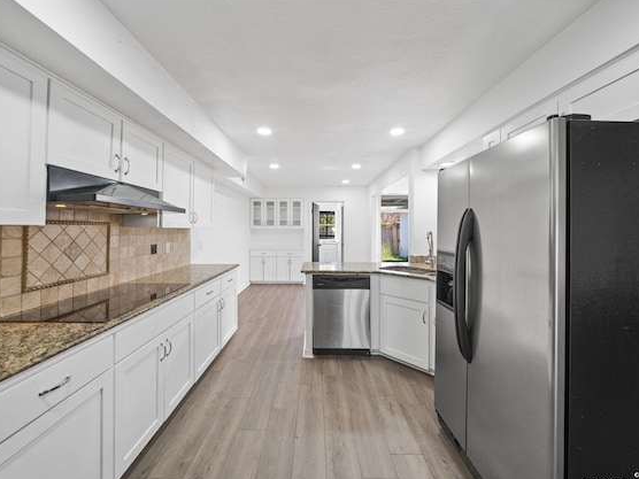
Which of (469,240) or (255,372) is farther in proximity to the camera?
(255,372)

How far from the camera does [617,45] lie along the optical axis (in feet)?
4.93

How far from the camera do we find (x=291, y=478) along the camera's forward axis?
1.71 meters

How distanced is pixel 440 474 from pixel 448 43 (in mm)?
2411

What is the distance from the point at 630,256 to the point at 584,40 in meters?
1.23

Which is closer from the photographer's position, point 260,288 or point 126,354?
point 126,354

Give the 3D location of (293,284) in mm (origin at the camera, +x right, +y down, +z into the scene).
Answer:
(-623, 1072, 7839)

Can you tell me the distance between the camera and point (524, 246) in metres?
1.27

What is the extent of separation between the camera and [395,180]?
5319 mm

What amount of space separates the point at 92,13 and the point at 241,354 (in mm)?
2940

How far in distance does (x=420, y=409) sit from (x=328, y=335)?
47.8 inches

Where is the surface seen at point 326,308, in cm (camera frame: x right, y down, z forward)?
(7, 71, 339)

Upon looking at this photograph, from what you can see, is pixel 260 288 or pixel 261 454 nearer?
pixel 261 454

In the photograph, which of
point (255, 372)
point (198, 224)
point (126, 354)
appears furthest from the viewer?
point (198, 224)

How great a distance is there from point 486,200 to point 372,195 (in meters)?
5.94

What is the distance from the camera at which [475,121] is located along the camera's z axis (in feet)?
9.25

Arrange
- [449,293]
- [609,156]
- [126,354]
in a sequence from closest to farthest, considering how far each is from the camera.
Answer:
[609,156], [126,354], [449,293]

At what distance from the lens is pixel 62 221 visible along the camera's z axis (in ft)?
6.55

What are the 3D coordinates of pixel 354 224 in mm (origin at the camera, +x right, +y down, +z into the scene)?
(847, -362, 8011)

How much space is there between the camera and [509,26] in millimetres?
1787

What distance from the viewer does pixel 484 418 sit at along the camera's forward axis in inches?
60.4

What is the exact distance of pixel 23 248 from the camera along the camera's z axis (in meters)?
1.71

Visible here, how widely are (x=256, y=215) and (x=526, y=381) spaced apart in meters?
7.13
